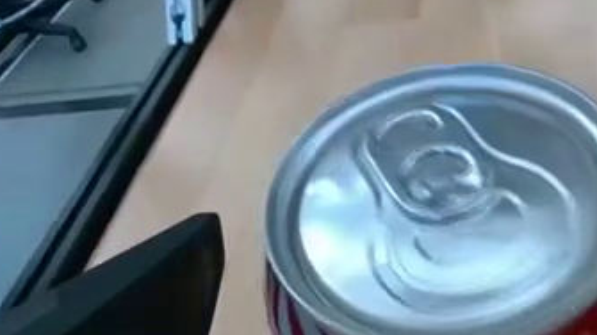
What's the depth to the upright red Coca-Cola can at (466, 269) (inches)? Format: JSON
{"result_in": 3.1}

Work out how far the spot at (200, 155) is from the camera's viewpoint. [inches] Format: JSON
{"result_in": 12.3}

Range to the spot at (403, 45) (inches)? Format: JSON
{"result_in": 12.9}

distance camera the spot at (216, 268)
[inches] Format: JSON
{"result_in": 4.3}

Check: the spot at (464, 289) nearer than 2.2 in to camera? Format: JSON
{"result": false}

Depth reading at the spot at (184, 29) (inches)? Format: JSON
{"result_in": 16.0}

Tell me the distance between the camera and the spot at (214, 84). [inches] Format: JSON
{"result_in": 14.2}

How far does the spot at (171, 11) lie from the point of view of this shot (inches)? Format: JSON
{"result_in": 16.2}

